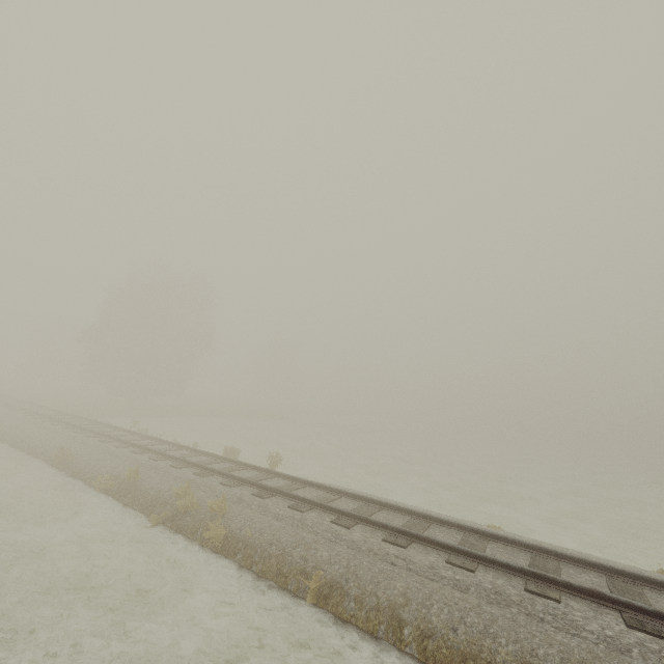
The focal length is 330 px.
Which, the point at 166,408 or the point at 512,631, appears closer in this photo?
the point at 512,631

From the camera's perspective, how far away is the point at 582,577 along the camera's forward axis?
6.84 metres

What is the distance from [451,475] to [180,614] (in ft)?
62.1

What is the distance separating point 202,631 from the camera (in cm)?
610

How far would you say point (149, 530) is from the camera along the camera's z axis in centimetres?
905

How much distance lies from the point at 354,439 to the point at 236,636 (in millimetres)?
26448

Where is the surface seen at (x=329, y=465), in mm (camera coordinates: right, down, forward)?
(-164, 8445, 21031)

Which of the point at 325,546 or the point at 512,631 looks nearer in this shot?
the point at 512,631

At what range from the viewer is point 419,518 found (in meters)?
9.12

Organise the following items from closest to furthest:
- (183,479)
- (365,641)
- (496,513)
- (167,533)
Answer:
(365,641) < (167,533) < (183,479) < (496,513)

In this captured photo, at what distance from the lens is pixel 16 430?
1756cm

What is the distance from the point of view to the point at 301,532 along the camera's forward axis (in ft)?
26.2

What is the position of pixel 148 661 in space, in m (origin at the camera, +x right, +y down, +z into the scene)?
(-2.95, 5.30, 5.34)

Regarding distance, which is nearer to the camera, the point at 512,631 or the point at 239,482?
the point at 512,631

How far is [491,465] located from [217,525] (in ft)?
79.0

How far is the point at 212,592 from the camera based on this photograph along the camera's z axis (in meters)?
7.12

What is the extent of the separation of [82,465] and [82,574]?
6.68 m

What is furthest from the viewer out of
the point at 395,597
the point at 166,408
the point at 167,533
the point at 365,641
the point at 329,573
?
the point at 166,408

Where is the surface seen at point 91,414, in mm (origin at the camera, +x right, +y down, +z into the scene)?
(-17577, 6036, 24297)
